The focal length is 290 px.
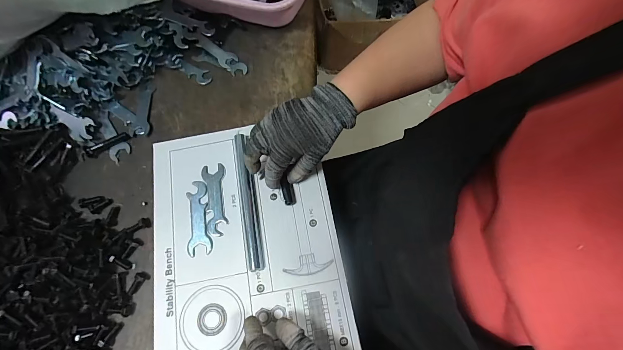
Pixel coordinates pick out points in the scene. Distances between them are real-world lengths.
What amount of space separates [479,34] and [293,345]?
1.010 feet

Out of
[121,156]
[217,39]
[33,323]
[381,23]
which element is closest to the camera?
[33,323]

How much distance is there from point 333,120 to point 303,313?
219 millimetres

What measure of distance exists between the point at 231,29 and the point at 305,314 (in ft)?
1.410

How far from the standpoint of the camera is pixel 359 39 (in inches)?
44.87

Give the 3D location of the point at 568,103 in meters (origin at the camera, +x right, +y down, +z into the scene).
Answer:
(0.139, -0.039, 0.157)

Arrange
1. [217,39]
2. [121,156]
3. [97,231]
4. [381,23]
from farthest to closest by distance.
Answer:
1. [381,23]
2. [217,39]
3. [121,156]
4. [97,231]

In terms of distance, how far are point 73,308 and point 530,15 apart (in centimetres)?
49.4

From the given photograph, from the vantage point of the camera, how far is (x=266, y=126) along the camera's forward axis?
1.066ft

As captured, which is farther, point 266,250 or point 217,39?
point 217,39

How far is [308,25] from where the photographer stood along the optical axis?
0.460 meters

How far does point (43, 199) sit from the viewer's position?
37.9cm

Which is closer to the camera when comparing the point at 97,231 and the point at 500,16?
the point at 500,16

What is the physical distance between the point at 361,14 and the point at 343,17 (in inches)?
2.63

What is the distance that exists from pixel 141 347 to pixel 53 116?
1.146 feet

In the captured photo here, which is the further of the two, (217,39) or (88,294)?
(217,39)

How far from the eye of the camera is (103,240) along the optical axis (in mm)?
361

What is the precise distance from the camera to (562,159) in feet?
0.513

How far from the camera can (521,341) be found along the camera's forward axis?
0.163 m

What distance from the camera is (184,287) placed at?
1.113ft

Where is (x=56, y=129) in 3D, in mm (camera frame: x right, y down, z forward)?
(-363, -65, 411)

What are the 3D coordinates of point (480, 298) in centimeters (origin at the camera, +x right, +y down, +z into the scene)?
(11.0, 8.0, 18.8)

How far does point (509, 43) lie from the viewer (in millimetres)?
187
